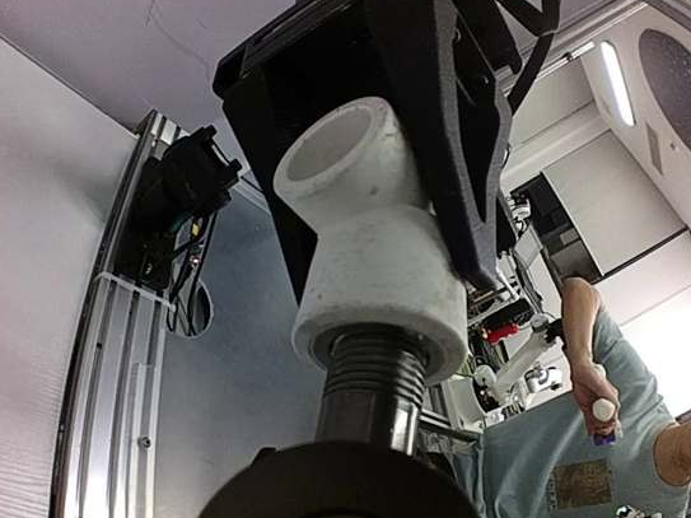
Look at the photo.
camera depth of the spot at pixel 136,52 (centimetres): 50.6
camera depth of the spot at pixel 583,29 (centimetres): 51.9
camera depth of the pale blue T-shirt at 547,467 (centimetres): 81.1
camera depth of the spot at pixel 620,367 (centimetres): 80.2
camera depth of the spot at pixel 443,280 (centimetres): 8.4
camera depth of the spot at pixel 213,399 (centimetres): 47.2
